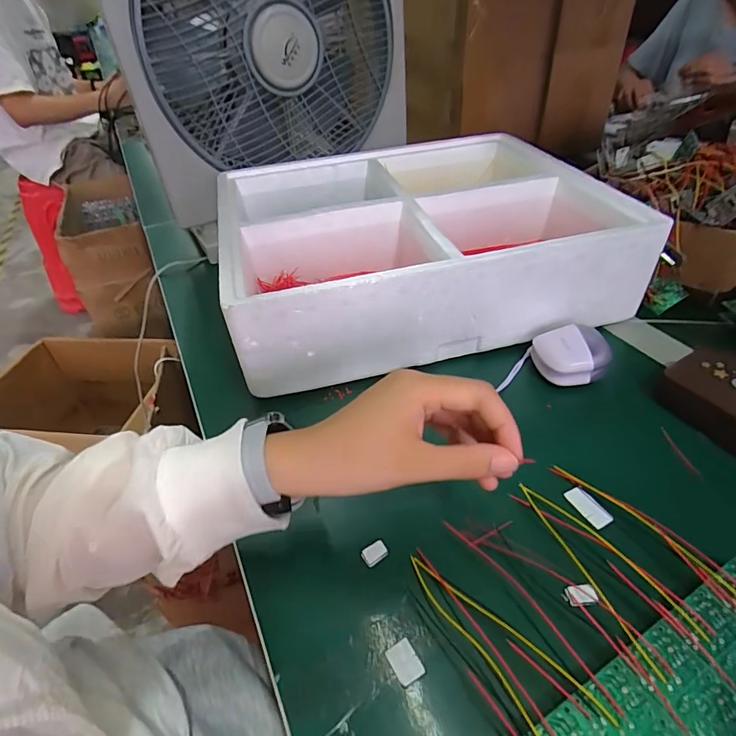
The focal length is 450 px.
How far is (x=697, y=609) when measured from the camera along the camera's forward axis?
0.245 m

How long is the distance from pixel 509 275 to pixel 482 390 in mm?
173

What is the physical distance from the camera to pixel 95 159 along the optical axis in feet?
5.091

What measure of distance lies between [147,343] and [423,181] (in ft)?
2.824

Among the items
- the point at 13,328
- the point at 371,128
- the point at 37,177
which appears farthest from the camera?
the point at 13,328

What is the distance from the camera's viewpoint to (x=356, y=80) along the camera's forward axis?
608 mm

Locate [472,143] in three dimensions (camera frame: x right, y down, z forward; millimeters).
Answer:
(141, -303, 605)

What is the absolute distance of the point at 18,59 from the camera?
54.68 inches

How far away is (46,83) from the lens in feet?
4.894

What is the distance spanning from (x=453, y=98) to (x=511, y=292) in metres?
0.526

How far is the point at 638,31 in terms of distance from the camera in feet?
3.751

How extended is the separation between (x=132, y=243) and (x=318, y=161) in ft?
2.574

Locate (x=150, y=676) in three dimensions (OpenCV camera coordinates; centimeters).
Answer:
(-15.4, 21.9, 31.7)

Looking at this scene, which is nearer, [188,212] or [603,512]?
[603,512]

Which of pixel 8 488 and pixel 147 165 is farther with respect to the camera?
pixel 147 165

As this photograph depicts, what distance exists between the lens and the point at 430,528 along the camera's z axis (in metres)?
0.301

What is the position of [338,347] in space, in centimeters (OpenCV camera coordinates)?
(-2.5, -1.7, 37.8)

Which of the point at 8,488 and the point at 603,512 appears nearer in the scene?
the point at 8,488

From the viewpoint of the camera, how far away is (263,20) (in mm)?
518

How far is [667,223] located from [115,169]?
1.728 metres

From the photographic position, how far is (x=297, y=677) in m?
0.246

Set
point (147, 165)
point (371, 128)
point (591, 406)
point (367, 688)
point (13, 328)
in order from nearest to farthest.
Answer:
point (367, 688), point (591, 406), point (371, 128), point (147, 165), point (13, 328)

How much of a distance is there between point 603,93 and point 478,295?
726mm
